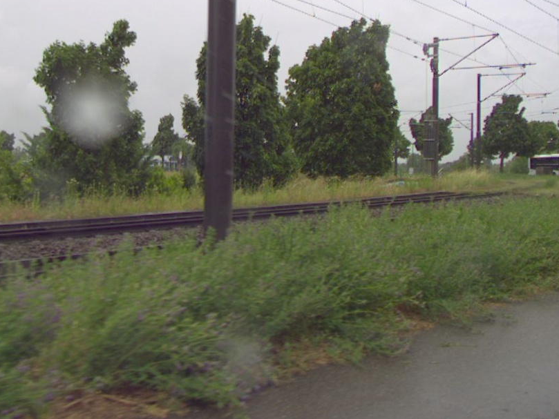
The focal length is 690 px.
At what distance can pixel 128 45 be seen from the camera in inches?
924

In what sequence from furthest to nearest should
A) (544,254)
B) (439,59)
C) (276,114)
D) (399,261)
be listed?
(439,59), (276,114), (544,254), (399,261)

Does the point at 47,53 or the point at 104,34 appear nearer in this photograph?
the point at 47,53

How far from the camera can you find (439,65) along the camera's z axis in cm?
3586

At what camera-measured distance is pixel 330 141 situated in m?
38.5

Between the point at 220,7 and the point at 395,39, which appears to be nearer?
the point at 220,7

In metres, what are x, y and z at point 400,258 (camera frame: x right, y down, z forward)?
(1.05, 0.42, 6.66)

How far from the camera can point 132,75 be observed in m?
23.7

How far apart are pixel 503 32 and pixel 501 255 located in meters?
29.5

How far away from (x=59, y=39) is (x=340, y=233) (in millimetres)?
18170

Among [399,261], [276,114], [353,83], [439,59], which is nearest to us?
[399,261]

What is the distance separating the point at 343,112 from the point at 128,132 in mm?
18097

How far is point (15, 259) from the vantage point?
9042mm

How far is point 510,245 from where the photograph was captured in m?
7.84

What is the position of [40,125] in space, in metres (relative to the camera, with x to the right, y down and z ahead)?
(-14.78, -4.96, 40.86)

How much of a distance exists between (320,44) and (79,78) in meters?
23.2

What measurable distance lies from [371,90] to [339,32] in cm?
388

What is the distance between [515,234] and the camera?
7.88 meters

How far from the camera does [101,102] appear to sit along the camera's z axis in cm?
2206

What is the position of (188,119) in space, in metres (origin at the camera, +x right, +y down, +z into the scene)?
(-3.76, -3.63, 28.73)

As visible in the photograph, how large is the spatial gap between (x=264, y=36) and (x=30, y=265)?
82.2ft

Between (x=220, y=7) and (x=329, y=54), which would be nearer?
(x=220, y=7)

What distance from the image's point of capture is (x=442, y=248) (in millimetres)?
6673
